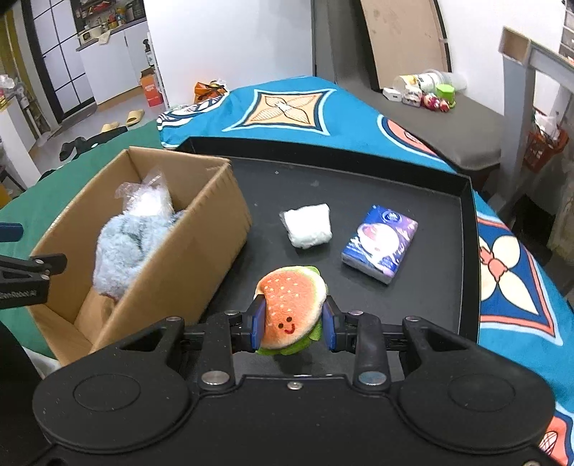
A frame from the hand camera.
Starting at the camera, which would the arm touch after the shorter straight move, the plush burger or the tissue pack? Answer: the plush burger
Trimming a strip off just one side edge, which side, left or right, would you crop to cut out the tissue pack but keep the plush burger? Answer: right
Which fits the blank to make this true, closer to or farther from: 'the plush burger is ___ the camera than the tissue pack'? Answer: closer to
If one arm comes in from the left edge of the photo and another from the right, which arm is farther from the tissue pack, left or right? Answer: left
Would turning the camera to the left make the black tray located at (470, 222) drift toward the edge of the frame? Answer: yes
